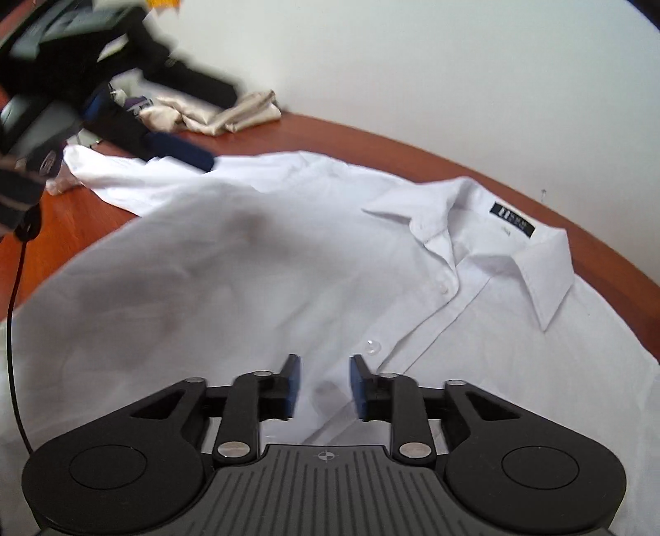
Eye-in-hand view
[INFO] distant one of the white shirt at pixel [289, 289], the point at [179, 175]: The point at [179, 175].
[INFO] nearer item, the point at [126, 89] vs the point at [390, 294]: The point at [390, 294].
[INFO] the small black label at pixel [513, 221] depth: 301 mm.
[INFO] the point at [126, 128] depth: 163 mm.
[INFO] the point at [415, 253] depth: 258 mm.
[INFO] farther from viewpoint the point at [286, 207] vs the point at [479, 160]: The point at [479, 160].
